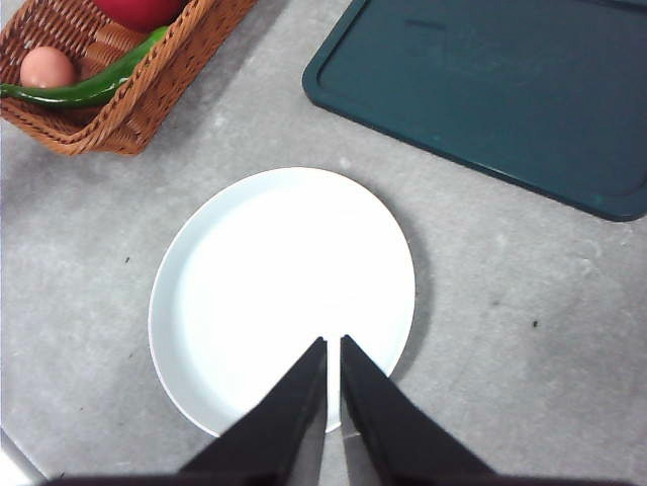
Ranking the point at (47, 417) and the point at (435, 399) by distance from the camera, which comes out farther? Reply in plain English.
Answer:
The point at (47, 417), it's more distant.
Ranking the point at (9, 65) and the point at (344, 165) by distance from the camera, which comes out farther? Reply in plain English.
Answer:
The point at (9, 65), it's more distant.
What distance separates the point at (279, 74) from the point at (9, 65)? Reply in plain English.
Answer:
Around 259 mm, point to point.
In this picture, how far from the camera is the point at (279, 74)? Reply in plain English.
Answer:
Close to 392 mm.
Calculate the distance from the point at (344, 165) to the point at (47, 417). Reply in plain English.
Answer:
That's roughly 288 mm.
